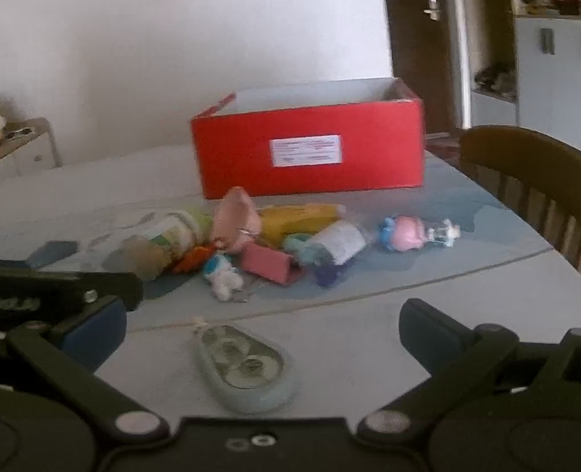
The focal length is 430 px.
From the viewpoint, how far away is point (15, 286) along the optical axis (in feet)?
0.388

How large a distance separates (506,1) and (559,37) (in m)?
0.996

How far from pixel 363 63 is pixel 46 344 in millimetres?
1466

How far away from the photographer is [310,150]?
475mm

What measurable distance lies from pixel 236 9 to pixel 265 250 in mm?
1171

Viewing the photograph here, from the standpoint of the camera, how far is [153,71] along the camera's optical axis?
1.292 metres

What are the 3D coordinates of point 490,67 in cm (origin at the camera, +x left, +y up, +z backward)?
(-148.5, 119.3, -266.7)

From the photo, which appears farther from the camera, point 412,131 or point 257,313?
point 412,131

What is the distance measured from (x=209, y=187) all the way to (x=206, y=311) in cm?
23.1

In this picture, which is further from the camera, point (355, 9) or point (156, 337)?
point (355, 9)

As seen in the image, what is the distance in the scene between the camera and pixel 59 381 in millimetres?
70

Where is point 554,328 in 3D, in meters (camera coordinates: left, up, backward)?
(-0.185, -0.068, -0.250)

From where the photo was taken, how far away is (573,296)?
10.72 inches

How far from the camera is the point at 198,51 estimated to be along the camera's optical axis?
128.4 cm

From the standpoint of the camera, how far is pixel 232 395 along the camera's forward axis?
0.218 m

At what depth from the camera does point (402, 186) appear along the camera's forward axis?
48.5 cm

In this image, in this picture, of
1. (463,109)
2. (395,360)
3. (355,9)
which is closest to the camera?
(395,360)

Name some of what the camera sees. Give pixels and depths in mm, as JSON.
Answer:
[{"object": "correction tape dispenser", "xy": [244, 363], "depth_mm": 242}, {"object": "tabletop", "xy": [347, 326], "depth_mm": 294}]
